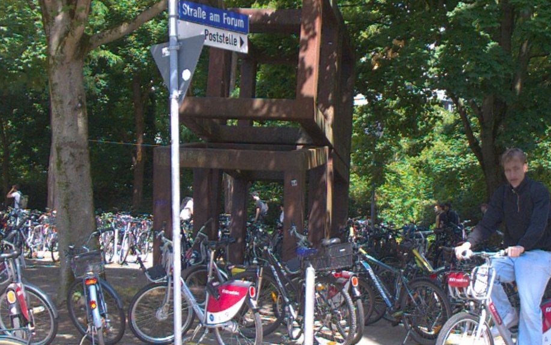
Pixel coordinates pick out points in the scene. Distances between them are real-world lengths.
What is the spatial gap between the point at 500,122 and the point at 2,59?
9.49 metres

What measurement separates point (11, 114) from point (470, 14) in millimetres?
34078

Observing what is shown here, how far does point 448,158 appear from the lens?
36.6m

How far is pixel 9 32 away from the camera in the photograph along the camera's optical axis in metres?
19.2

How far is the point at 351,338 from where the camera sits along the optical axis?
900 centimetres

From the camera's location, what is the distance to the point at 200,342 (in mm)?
8970

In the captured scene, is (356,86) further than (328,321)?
Yes

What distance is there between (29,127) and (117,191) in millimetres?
6368

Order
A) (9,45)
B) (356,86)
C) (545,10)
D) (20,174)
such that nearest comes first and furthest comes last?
(545,10)
(9,45)
(356,86)
(20,174)

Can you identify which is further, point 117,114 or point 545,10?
point 117,114

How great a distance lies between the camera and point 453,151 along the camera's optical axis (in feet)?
123

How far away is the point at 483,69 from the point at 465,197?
97.4ft

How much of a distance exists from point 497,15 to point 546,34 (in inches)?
87.1

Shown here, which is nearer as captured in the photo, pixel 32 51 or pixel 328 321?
pixel 328 321

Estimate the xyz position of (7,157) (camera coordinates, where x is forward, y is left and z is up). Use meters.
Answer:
(41.31, 11.42, 0.61)

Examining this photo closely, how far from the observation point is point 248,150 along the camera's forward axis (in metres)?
15.7

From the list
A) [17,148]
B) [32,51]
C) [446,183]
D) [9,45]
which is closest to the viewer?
[9,45]

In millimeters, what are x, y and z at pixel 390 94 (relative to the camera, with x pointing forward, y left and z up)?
(23411, -2785, 1791)

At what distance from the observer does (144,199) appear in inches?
1729

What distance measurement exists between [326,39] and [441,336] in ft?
23.3

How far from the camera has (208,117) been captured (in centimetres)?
1462

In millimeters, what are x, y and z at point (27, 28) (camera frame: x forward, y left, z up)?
(19335, 4938, 2723)

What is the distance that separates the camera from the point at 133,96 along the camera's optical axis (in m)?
43.5
